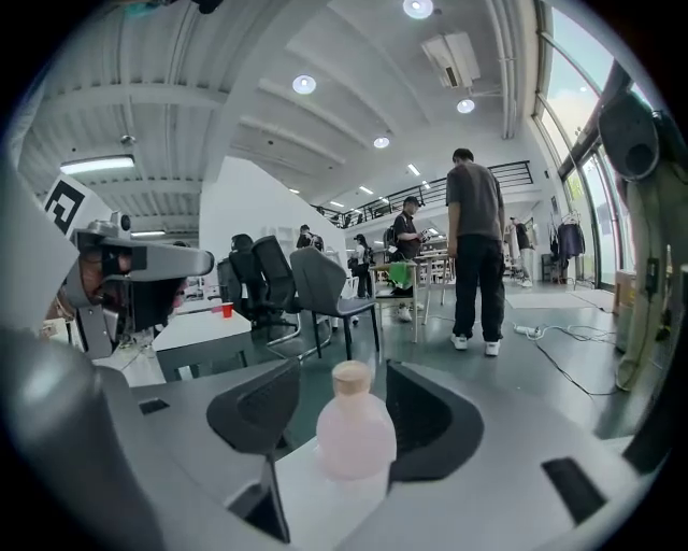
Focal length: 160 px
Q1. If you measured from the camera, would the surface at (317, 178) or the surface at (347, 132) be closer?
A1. the surface at (347, 132)

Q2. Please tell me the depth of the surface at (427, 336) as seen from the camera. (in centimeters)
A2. 142 centimetres

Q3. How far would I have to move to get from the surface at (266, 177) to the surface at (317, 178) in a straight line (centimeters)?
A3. 492 centimetres

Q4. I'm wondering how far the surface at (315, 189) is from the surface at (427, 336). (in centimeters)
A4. 828 centimetres

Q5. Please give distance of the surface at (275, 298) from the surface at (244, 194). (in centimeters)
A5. 275 centimetres

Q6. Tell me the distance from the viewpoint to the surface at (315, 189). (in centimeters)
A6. 758 centimetres

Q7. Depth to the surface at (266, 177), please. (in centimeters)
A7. 322 centimetres

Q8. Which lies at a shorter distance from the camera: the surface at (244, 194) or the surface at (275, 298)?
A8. the surface at (275, 298)

